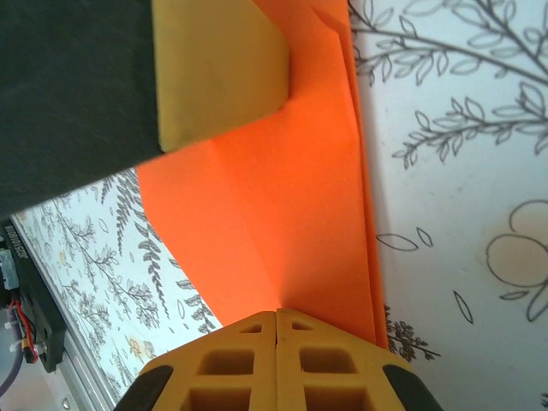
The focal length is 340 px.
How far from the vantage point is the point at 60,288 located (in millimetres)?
249

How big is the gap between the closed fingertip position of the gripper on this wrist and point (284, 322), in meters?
0.01

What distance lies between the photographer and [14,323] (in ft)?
1.15

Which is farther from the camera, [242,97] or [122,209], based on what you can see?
[122,209]

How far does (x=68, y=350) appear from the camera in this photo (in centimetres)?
26.6

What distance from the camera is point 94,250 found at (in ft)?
0.63

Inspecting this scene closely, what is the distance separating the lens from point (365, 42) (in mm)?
71

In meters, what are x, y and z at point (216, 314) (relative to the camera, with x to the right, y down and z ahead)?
(-0.021, 0.040, 0.121)

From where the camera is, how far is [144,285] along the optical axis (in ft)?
0.52

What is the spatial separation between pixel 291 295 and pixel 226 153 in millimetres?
45

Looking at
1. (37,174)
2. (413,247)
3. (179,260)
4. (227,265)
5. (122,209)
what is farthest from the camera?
(122,209)

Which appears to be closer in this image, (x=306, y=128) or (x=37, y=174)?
(x=37, y=174)

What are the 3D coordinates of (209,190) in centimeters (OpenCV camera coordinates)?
(-2.1, -0.5, 10.9)

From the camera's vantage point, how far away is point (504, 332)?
0.06 m

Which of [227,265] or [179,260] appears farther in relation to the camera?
[179,260]

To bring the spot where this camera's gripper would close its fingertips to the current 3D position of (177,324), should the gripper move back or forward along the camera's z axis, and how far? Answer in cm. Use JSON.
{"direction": "forward", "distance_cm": 5.1}

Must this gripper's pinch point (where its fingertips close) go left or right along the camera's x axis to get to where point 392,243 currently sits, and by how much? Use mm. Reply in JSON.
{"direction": "right", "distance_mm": 26}

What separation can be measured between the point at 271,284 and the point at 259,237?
14mm

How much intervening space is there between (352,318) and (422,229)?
0.095 feet

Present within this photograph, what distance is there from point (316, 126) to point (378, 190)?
0.02 metres

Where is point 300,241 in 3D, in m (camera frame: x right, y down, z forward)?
(0.007, 0.009, 0.088)

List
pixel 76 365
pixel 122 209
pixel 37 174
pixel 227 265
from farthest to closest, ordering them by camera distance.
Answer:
pixel 76 365, pixel 122 209, pixel 227 265, pixel 37 174

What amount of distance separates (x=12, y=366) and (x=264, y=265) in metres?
0.37

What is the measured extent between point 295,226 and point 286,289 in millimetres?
20

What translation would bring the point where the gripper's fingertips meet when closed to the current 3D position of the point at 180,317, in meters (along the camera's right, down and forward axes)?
(-0.040, 0.013, 0.048)

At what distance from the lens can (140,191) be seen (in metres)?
0.14

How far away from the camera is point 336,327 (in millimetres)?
79
